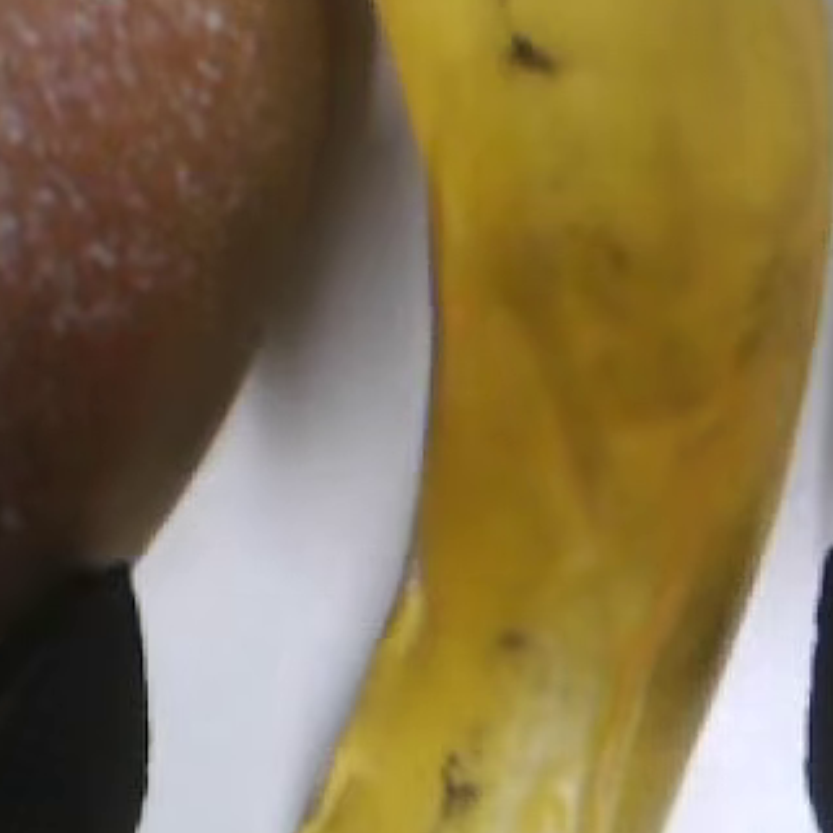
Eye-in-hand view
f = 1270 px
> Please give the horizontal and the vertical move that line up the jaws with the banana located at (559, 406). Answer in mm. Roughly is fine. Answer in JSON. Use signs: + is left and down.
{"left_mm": -7, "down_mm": -27}
